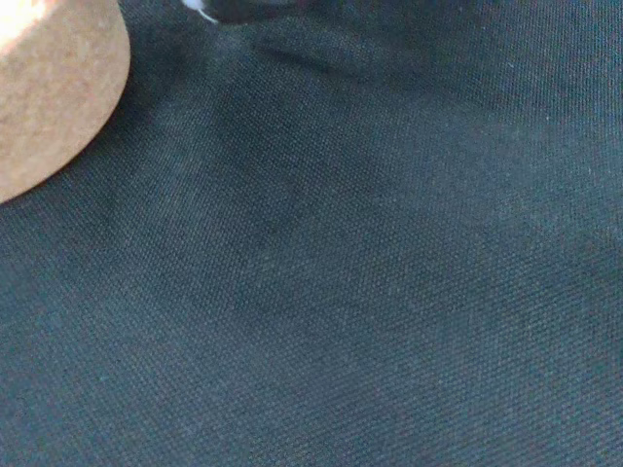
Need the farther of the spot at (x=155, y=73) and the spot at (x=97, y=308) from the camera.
the spot at (x=155, y=73)
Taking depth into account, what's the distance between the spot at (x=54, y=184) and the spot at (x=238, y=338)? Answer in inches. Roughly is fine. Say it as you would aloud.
two inches
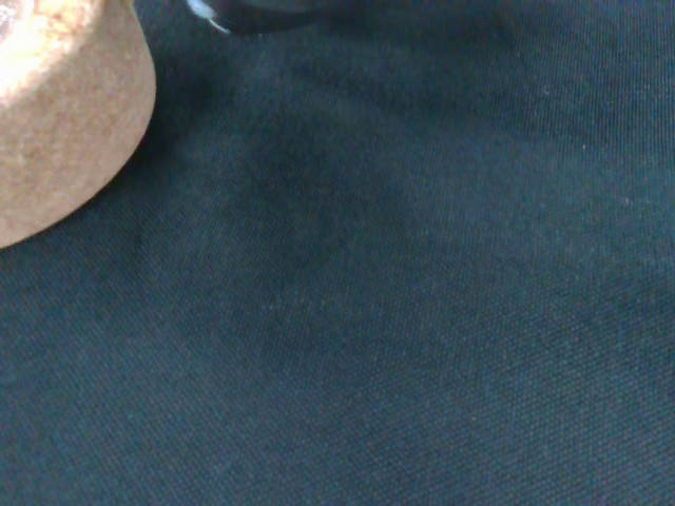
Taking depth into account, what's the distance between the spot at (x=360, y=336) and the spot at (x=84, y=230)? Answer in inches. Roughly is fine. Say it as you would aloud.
two inches
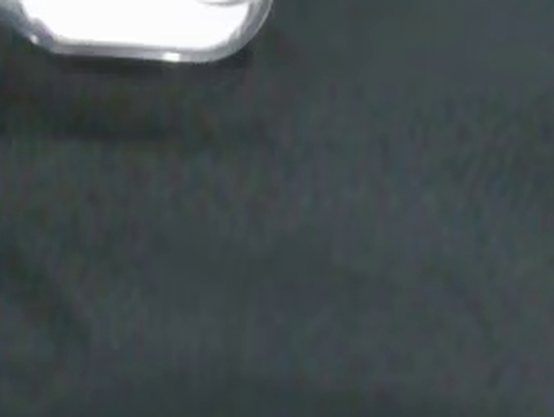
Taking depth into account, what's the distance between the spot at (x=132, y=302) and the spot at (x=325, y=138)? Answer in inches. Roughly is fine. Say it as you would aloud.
two inches
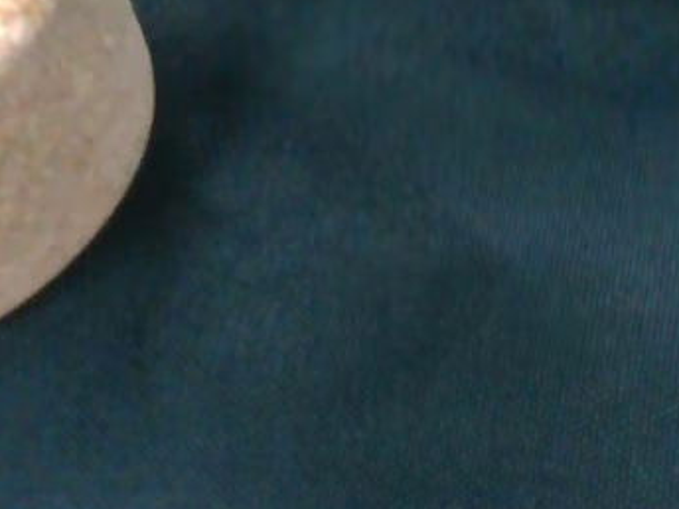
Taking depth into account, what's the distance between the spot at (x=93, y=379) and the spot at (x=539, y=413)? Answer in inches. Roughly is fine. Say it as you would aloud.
two inches
